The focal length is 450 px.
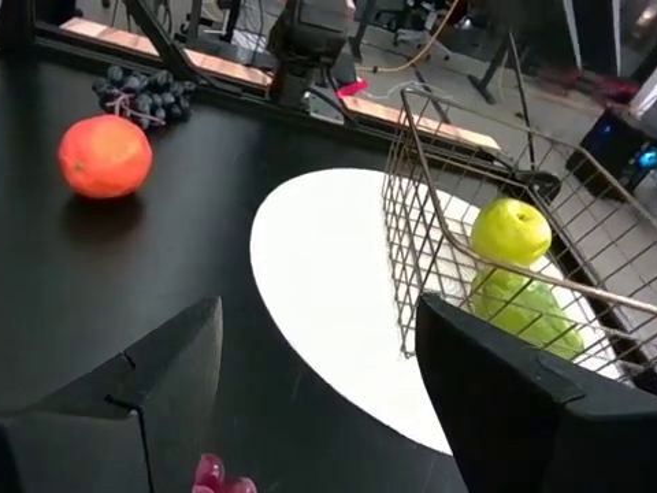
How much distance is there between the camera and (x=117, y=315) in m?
0.295

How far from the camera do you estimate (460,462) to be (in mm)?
88

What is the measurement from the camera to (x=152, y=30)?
52.6cm

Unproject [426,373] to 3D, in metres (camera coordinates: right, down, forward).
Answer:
(0.021, 0.028, 0.100)

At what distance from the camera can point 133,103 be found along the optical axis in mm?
459

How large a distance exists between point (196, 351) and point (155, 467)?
2.1 cm

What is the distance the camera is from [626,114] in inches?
122.36

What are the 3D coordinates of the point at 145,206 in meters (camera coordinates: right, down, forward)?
(-0.166, -0.037, 0.389)

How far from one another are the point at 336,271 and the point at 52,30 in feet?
1.683

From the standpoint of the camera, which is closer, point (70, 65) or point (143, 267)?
point (143, 267)

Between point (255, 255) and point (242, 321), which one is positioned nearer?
point (242, 321)

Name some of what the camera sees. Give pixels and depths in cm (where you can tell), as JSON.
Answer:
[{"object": "basket", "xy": [537, 275]}, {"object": "orange", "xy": [106, 155], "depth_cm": 34.0}]

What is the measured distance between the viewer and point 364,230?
18.45 inches

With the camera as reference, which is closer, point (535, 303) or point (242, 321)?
point (242, 321)

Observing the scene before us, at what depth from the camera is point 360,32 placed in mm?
4060

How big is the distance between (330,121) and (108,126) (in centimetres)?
33.4

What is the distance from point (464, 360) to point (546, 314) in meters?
0.321

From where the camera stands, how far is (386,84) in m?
3.407
